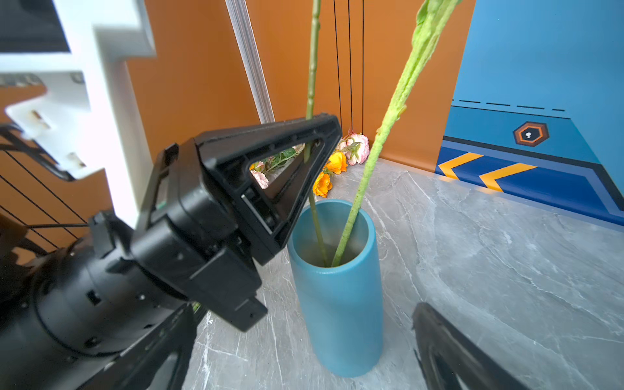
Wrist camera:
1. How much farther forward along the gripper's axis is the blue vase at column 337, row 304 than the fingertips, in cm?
About 5.2 cm
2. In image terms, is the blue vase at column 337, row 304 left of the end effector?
No
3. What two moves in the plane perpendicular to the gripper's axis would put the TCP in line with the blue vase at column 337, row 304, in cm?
Right by 2.7 cm; down by 6.5 cm
